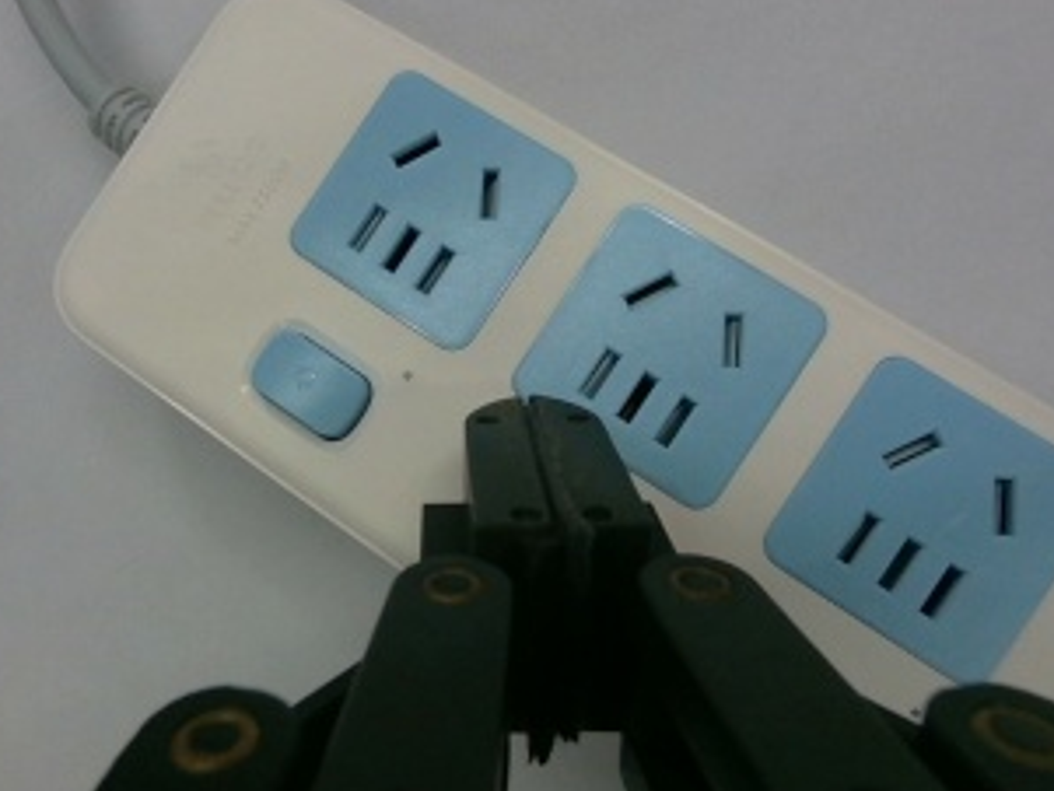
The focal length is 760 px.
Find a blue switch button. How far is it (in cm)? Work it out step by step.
Location: (313, 376)
Edge pixels: (264, 354), (360, 418)
Size in the image = √((360 - 264)² + (418 - 354)²) = 115 px
Physical size ≈ 1.8 cm
Distance = focal length × physical size / size in the image = 760 × 1.8 / 115 = 11.9 cm
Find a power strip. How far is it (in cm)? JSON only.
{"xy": [180, 183], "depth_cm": 12.4}
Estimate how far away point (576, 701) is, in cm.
7.8
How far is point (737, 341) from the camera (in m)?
0.109
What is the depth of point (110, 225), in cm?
12.4
